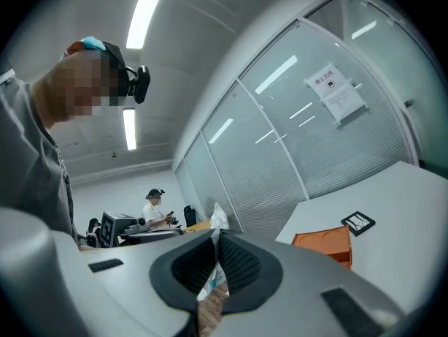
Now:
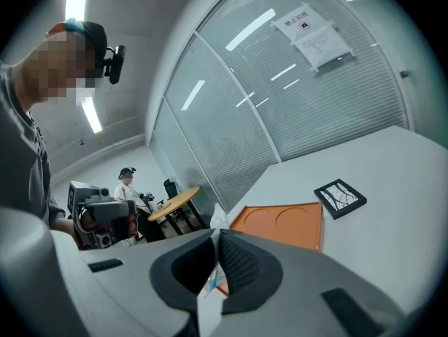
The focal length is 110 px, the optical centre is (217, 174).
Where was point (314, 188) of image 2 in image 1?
[340, 219]
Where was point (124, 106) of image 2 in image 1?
[157, 131]
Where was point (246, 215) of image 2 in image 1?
[298, 240]
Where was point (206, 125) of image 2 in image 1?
[240, 161]
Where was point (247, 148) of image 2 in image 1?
[278, 185]
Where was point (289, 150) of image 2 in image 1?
[316, 189]
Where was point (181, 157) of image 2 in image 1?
[208, 187]
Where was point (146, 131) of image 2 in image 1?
[175, 157]
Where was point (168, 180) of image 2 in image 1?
[188, 207]
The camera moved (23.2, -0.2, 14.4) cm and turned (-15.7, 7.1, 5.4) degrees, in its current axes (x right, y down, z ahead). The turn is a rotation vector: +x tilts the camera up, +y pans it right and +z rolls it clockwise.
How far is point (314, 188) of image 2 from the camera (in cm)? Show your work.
Match in image 1: (340, 219)
Lens distortion: too large to triangulate
Depth by eye: about 34.9 cm
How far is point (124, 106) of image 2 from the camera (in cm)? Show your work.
Match in image 1: (157, 131)
Lens distortion: too large to triangulate
Depth by eye: about 223.7 cm
